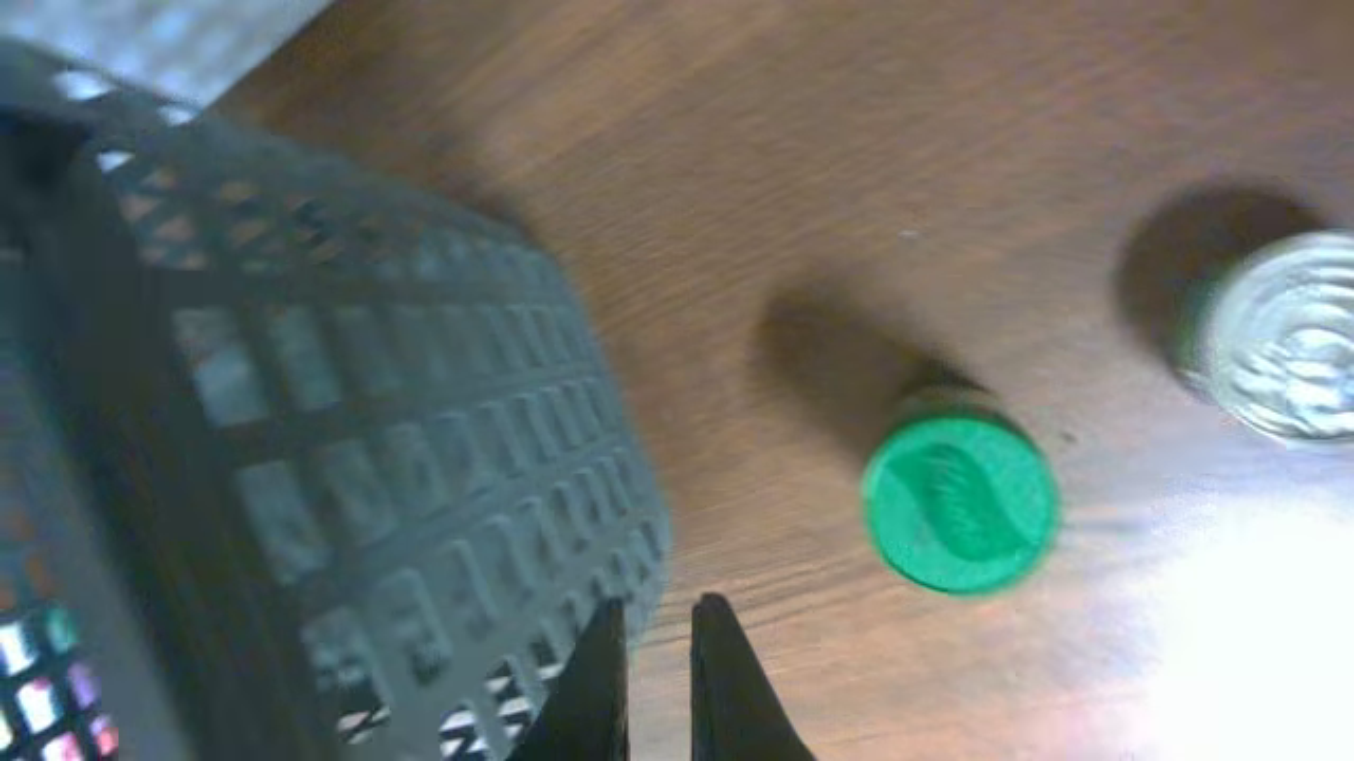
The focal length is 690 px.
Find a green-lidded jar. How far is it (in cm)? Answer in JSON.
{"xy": [961, 487], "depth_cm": 24.0}
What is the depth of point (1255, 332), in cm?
24.8
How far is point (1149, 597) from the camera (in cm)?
29.9
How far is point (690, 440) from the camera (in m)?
0.362
